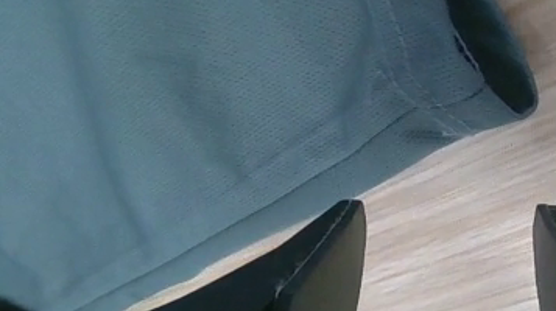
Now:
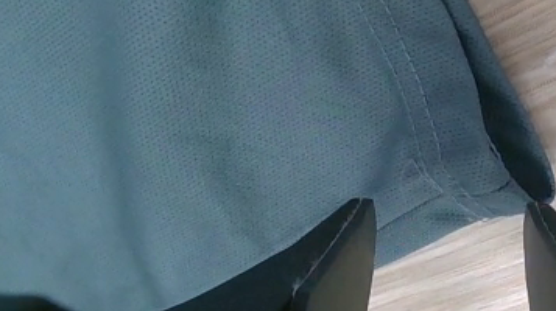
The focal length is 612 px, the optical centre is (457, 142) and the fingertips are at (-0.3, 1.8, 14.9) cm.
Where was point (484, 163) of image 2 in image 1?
[452, 65]
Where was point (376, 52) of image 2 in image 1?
out of view
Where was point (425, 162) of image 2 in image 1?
[394, 71]
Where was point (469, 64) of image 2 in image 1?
out of view
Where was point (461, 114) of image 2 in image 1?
[427, 13]
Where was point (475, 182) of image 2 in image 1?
[446, 89]
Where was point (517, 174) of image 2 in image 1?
[496, 85]
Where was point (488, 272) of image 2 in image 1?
[477, 198]
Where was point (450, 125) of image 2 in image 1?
[416, 27]
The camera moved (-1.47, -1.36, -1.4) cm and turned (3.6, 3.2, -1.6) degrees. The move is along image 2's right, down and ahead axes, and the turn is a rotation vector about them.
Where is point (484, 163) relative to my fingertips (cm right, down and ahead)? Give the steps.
Same point in image 1: (452, 65)
Lens distortion: small
Without the rotation = (452, 65) rotated by (-3.6, -3.2, 1.6) degrees = (420, 103)
Shift in x = 420 - 484 = -64 px
Pixels from centre = 420 - 457 = -37 px
Depth = (focal length * move right - pixels from centre * move ahead) / shift = (612 * (-1.47) - (-37) * (-1.4)) / (-64) = (-899.64 - 51.8) / (-64) = -951.44 / (-64) = 14.9 cm
Right of the camera = (x - centre x) * depth / focal length = (484 - 457) * 14.9 / 612 = 0.7 cm
Down from the camera = (y - centre y) * depth / focal length = (163 - 142) * 14.9 / 612 = 0.5 cm
Offset = (right, down, depth) - fingertips = (0.7, 0.5, 14.9) - (-0.3, 1.8, 14.9) = (1.0, -1.3, 0.0) cm
Between the fingers? maybe
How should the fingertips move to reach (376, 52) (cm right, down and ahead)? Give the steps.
Same point in image 1: out of view, so can't triangulate
Estimated depth: about 15.8 cm
Right of the camera = (x - centre x) * depth / focal length = (376 - 457) * 15.8 / 612 = -2.1 cm
Down from the camera = (y - centre y) * depth / focal length = (52 - 142) * 15.8 / 612 = -2.3 cm
Offset = (right, down, depth) - fingertips = (-2.1, -2.3, 15.8) - (-0.3, 1.8, 14.9) = (-1.8, -4.1, 0.9) cm
Between the fingers? no
